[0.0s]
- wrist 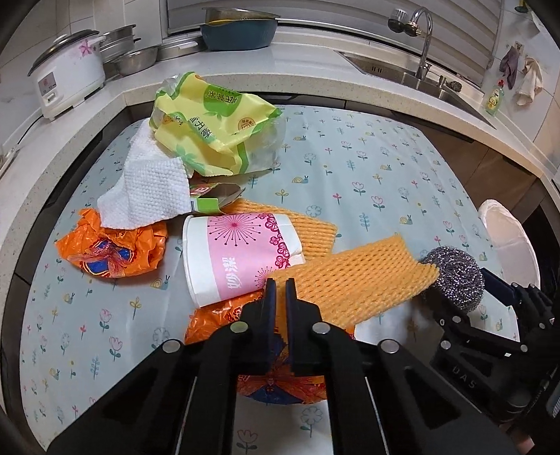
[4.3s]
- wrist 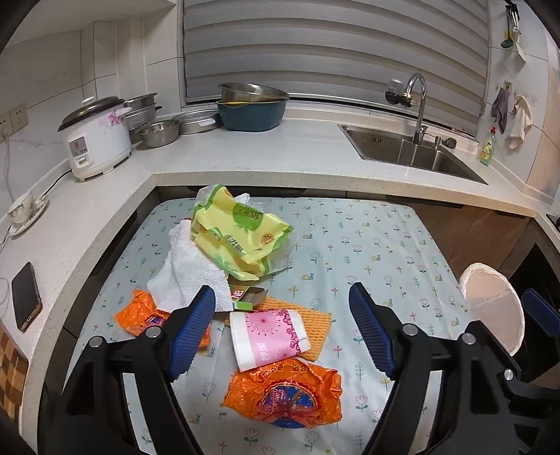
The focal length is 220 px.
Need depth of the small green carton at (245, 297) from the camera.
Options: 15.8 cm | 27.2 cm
27.2 cm
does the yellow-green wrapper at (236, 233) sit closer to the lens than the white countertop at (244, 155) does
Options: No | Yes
Yes
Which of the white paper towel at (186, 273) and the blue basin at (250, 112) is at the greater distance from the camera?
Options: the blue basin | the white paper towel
the blue basin
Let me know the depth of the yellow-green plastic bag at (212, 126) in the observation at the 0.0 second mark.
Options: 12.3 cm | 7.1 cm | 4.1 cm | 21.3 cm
21.3 cm
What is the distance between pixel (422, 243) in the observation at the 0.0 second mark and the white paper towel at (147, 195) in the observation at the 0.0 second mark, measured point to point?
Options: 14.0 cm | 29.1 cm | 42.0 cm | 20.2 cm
29.1 cm
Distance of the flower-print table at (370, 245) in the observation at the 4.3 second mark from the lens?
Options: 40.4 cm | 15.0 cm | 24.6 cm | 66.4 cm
40.4 cm
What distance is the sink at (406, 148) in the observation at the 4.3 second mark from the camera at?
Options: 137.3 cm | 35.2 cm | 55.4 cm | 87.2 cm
87.2 cm
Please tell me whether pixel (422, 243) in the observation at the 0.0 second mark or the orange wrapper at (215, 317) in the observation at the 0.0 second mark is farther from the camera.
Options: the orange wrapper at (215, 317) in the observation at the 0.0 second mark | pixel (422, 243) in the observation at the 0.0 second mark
pixel (422, 243) in the observation at the 0.0 second mark
